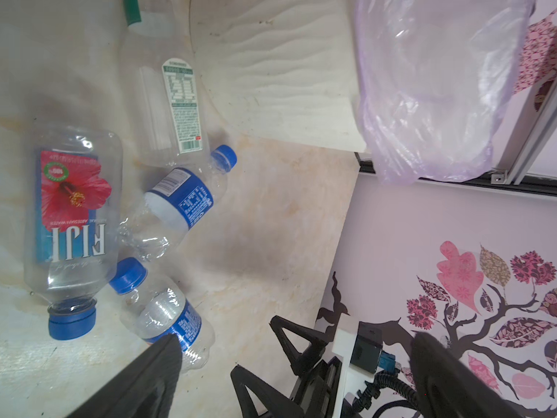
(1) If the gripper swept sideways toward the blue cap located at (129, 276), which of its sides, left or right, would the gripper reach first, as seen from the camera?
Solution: right
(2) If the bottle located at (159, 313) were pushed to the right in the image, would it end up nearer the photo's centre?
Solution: yes
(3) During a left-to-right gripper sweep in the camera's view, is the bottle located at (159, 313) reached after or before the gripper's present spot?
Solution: before
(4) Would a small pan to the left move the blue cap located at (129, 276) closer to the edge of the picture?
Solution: no
